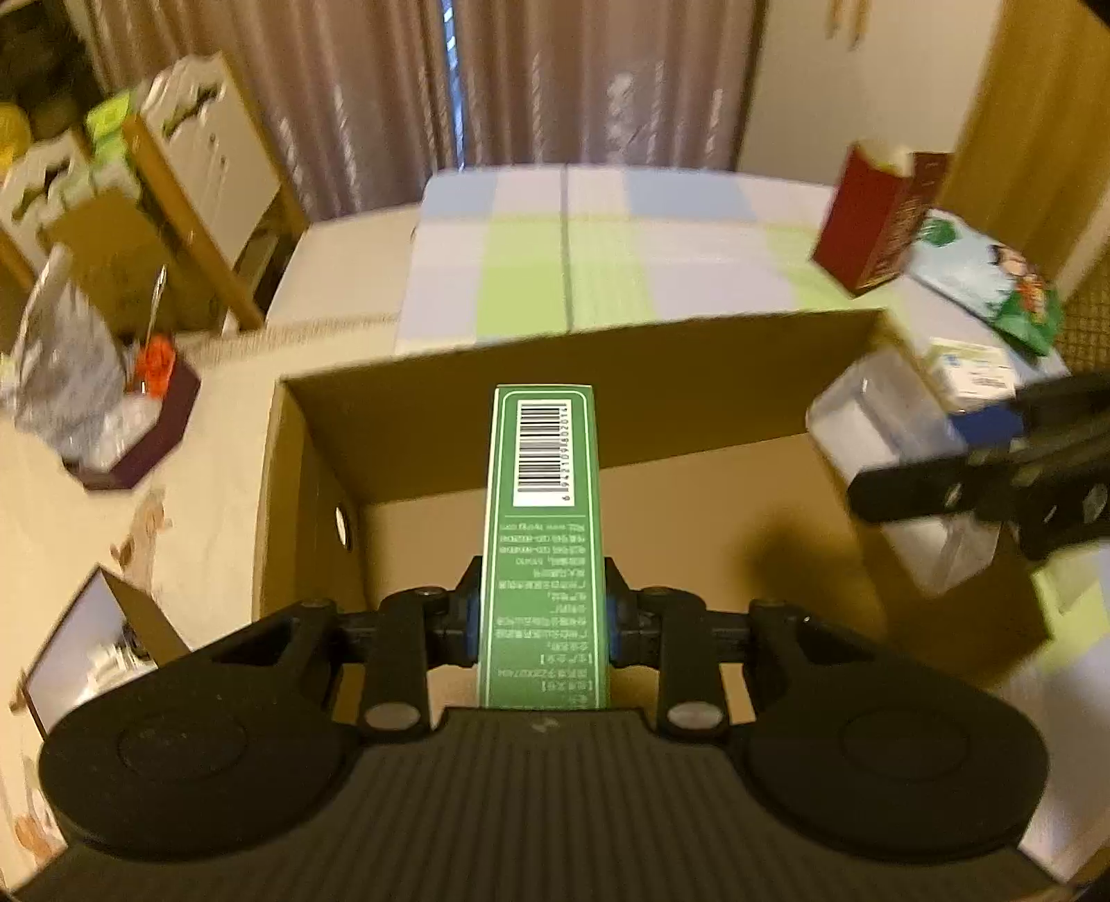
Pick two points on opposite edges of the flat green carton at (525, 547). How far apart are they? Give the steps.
Physical size ~ 2.9 cm
Opposite edges: (483, 547), (601, 547)
Size in pixels = 601 - 483 = 118 px
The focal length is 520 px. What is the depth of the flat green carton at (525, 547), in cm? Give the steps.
Distance = focal length * physical size / size in pixels = 520 * 2.9 / 118 = 12.8 cm
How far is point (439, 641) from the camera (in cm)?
10.3
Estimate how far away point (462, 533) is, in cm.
30.7
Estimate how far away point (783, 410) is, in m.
0.32
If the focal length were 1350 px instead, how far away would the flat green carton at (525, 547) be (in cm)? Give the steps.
Distance = focal length * physical size / size in pixels = 1350 * 2.9 / 118 = 33.2 cm
